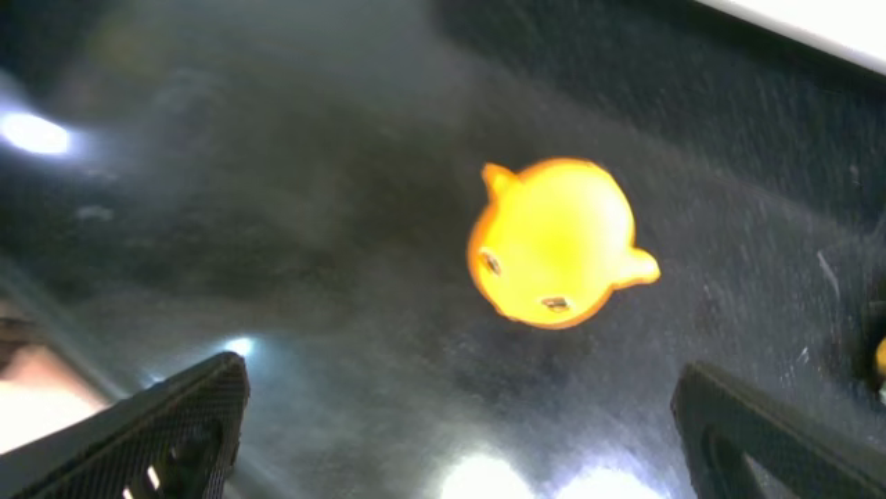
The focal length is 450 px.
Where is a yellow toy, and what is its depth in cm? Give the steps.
Pixel: (555, 255)
Endpoints: (470, 273), (625, 199)
Size in pixels = √((625 - 470)² + (273 - 199)²) = 172 px
Physical size ≈ 6.1 cm
Depth = focal length · physical size / size in pixels = 450 · 6.1 / 172 = 16.0 cm
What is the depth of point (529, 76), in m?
0.316
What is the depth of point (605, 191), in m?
0.154
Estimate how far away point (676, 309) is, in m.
0.272
